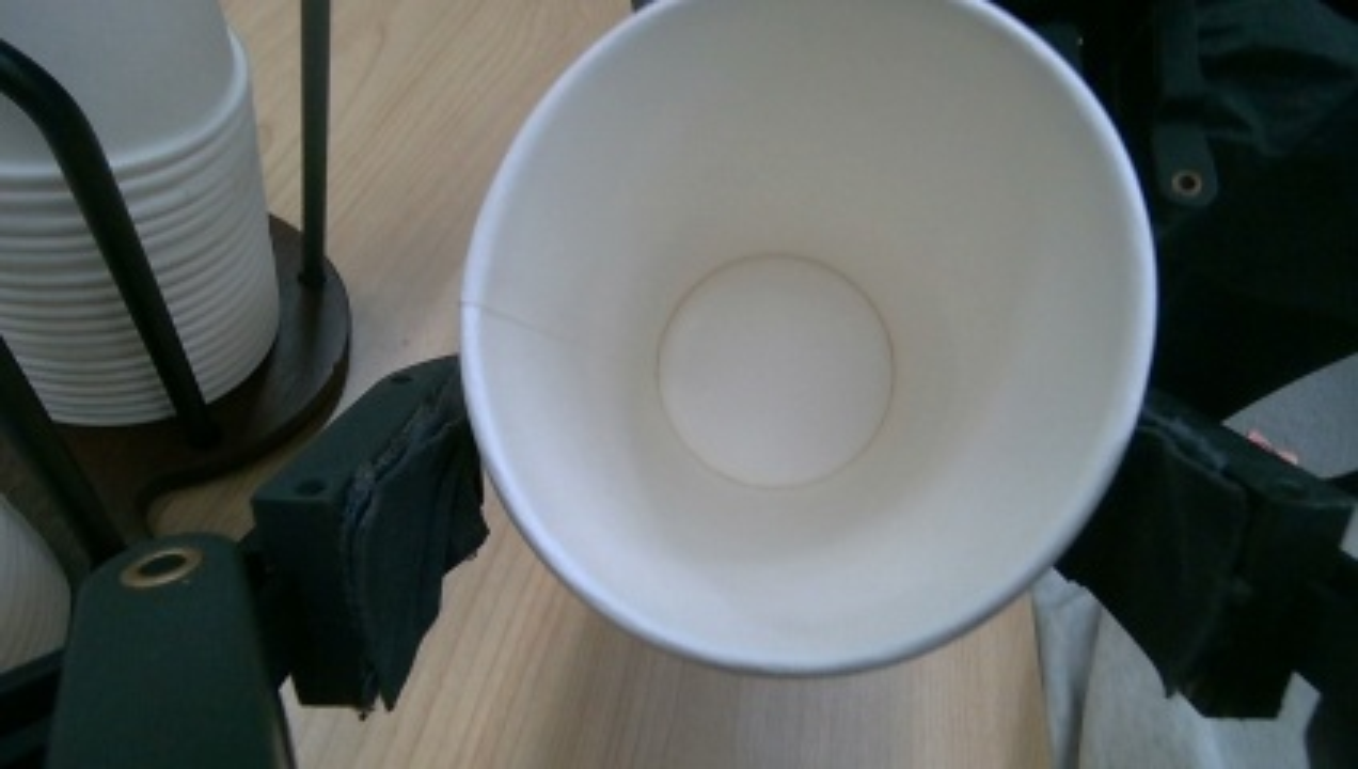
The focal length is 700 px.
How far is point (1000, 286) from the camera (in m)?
0.085
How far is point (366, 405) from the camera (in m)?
0.082
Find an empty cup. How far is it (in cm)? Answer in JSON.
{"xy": [802, 370], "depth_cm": 11.9}
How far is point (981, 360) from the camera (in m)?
0.089
